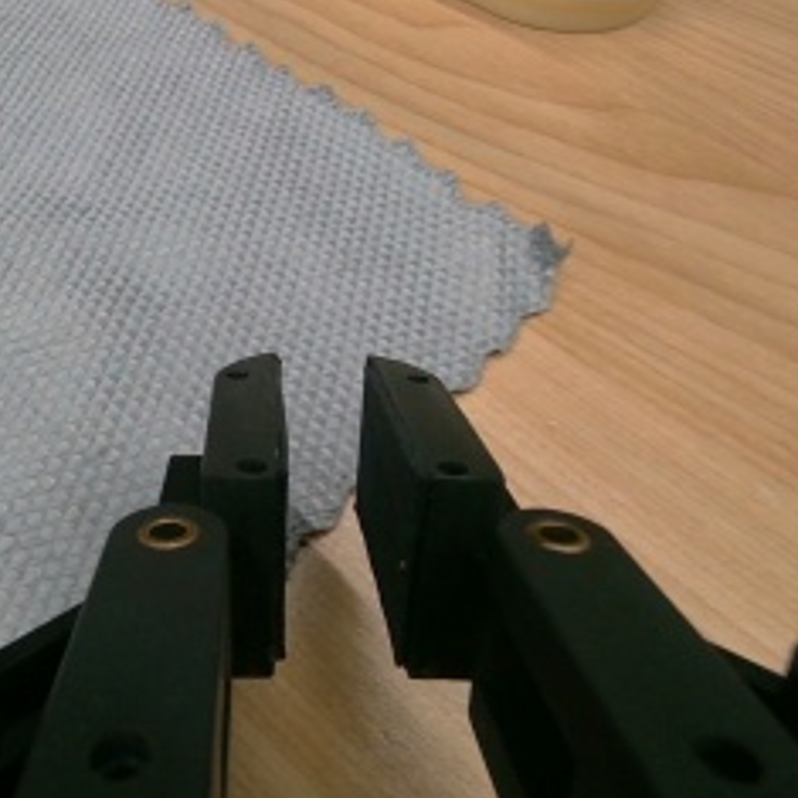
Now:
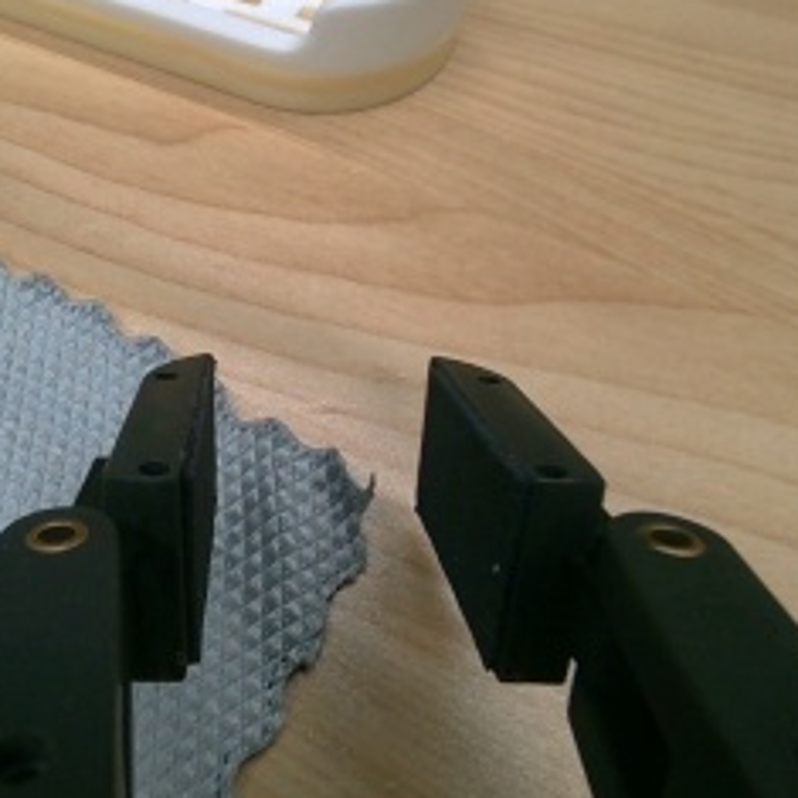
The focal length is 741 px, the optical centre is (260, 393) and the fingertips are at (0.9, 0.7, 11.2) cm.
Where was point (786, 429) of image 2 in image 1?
out of view
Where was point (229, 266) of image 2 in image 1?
[459, 111]
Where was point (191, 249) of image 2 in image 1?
[431, 95]
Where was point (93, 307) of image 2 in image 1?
[359, 113]
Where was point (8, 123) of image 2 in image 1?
out of view
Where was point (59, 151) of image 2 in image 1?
[332, 15]
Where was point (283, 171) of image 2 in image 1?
[507, 60]
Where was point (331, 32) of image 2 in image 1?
out of view
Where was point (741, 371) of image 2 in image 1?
out of view
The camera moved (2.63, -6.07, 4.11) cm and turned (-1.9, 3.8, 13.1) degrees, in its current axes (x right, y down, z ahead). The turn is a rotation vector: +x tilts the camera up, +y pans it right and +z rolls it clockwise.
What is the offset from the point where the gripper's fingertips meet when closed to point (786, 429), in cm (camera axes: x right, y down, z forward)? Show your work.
In image 1: out of view, so can't triangulate
Depth by eye ≈ 12.1 cm
Right of the camera = (x − centre x) × depth ÷ focal length = (786 − 260) × 12.1 ÷ 741 = 8.6 cm
Down from the camera = (y − centre y) × depth ÷ focal length = (429 − 393) × 12.1 ÷ 741 = 0.6 cm
Offset = (right, down, depth) − fingertips = (8.6, 0.6, 12.1) − (0.9, 0.7, 11.2) = (7.7, -0.1, 0.9) cm
Would closing now pinch that exact spot? no
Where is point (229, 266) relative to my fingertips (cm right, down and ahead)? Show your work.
In image 1: (459, 111)
Lens distortion: small
With the camera's turn undone = (459, 111) rotated by (1.9, -3.8, -13.1) degrees = (338, 54)
Parallax in y = 54 − 266 = -212 px
Pixels from centre = 54 − 393 = -339 px
Depth = (focal length × move down − pixels from centre × move ahead) ÷ parallax = (741 × (-6.07) − (-339) × 4.11) ÷ (-212) = (-4497.87 − (-1393.29)) ÷ (-212) = -3104.58 ÷ (-212) = 14.6 cm
Right of the camera = (x − centre x) × depth ÷ focal length = (229 − 260) × 14.6 ÷ 741 = -0.6 cm
Down from the camera = (y − centre y) × depth ÷ focal length = (266 − 393) × 14.6 ÷ 741 = -2.5 cm
Offset = (right, down, depth) − fingertips = (-0.6, -2.5, 14.6) − (0.9, 0.7, 11.2) = (-1.5, -3.2, 3.4) cm
Would closing now pinch that exact spot? no
